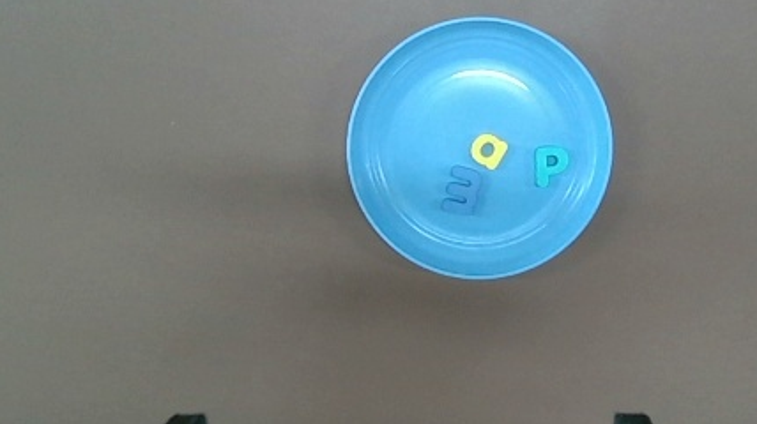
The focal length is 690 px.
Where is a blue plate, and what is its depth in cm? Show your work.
Position in the image: (480, 128)
Edge pixels: (347, 148), (611, 148)
Size in the image = 611 - 347 = 264 px
Actual size ≈ 19.6 cm
Depth = focal length · actual size / size in the image = 690 · 19.6 / 264 = 51.2 cm
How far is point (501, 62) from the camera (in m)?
0.515
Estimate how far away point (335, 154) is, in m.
0.529
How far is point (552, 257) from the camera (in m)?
0.547
